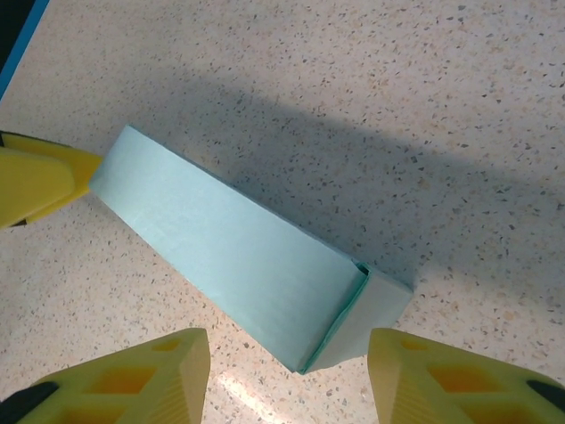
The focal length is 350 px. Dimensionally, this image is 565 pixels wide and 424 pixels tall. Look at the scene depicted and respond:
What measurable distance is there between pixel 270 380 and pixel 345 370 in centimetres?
5.1

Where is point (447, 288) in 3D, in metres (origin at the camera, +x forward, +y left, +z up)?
(0.187, -0.089, -0.041)

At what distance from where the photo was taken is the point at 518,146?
0.618ft

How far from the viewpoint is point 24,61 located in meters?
0.524

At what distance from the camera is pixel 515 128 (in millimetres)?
191

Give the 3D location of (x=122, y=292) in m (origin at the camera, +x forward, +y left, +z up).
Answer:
(0.302, 0.139, -0.070)

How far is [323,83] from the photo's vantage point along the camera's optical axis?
0.259m

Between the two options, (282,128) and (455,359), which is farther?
(282,128)

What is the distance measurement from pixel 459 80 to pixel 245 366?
0.227 m

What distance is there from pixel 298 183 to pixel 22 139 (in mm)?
177

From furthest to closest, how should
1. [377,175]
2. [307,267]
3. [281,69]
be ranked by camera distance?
[281,69]
[377,175]
[307,267]

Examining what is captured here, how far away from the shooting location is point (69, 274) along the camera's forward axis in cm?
34.2

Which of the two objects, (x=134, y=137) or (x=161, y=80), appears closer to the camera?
(x=134, y=137)

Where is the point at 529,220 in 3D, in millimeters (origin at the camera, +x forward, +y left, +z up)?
(177, -127, -4)

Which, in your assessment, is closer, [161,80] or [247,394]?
[247,394]

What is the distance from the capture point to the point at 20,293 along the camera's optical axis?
374mm

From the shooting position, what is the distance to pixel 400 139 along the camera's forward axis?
0.220m

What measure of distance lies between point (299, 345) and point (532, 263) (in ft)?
0.442

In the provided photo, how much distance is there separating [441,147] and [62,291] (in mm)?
359

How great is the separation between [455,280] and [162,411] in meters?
0.169

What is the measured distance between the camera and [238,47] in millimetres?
312

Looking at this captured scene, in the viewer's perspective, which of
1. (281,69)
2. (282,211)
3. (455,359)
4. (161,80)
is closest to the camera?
(455,359)

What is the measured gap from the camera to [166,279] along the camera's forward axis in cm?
28.2
